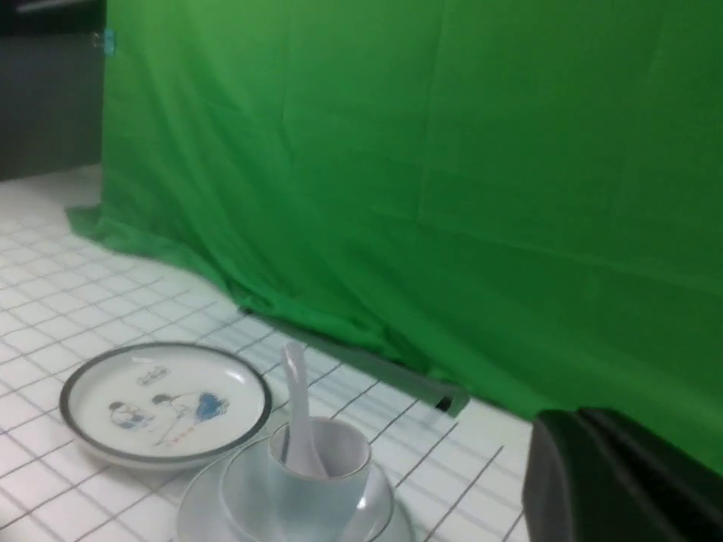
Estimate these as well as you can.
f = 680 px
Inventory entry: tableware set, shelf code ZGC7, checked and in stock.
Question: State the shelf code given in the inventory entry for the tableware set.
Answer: ZGC7

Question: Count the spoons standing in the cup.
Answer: One spoon

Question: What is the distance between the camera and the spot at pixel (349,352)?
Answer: 77.2 cm.

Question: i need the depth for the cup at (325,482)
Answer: 45.7 cm.

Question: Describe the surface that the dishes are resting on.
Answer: The dishes are on a white surface marked with a grid of dark lines.

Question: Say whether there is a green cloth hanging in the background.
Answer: Yes, there is.

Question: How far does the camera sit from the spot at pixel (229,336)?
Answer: 77.4 cm.

